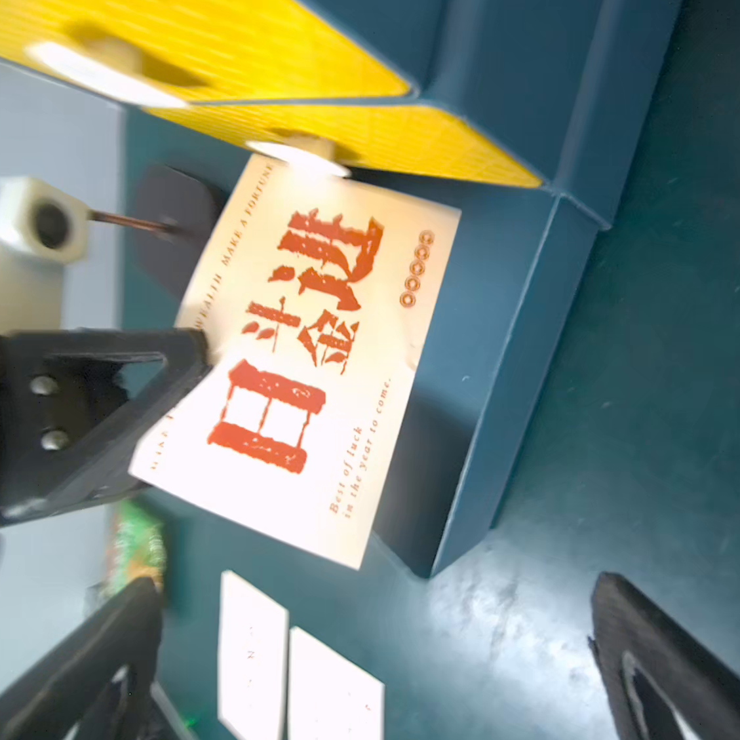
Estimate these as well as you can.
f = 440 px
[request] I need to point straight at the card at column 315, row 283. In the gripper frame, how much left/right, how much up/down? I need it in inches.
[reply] 0.8 inches to the left / 1.3 inches up
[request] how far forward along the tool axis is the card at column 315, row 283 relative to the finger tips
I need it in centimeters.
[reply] 10.6 centimeters
